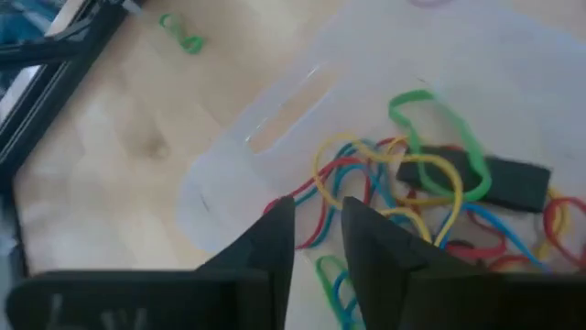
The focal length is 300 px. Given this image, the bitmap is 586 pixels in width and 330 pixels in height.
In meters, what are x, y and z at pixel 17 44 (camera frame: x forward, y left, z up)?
(0.337, 0.313, 0.138)

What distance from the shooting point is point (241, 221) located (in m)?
0.214

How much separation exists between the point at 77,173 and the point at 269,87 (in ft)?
0.852

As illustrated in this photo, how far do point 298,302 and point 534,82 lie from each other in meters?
0.177

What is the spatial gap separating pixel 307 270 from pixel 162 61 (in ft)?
0.861

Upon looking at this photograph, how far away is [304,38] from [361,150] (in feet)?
0.350

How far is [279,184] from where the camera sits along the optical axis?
20.7 cm

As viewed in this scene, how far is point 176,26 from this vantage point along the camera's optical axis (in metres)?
0.317

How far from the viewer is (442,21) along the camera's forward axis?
0.182 meters

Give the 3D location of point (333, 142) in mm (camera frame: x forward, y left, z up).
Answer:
(196, -27, 15)

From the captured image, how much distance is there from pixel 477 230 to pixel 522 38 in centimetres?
10.8

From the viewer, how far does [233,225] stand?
21.6cm

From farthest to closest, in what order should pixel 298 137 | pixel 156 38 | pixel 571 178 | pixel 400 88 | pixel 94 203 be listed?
pixel 156 38 → pixel 94 203 → pixel 298 137 → pixel 400 88 → pixel 571 178

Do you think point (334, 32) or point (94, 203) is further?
point (94, 203)

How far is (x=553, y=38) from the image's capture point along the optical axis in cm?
15.2

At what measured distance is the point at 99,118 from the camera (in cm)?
34.4

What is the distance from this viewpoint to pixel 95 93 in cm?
36.4

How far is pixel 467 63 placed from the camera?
169mm

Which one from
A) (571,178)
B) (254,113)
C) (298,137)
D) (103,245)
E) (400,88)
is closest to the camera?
(571,178)

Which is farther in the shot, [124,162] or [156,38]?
[156,38]

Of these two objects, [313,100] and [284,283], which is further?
[313,100]

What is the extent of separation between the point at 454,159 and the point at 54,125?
475 mm

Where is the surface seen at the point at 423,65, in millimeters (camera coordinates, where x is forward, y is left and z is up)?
(181, -80, 61)
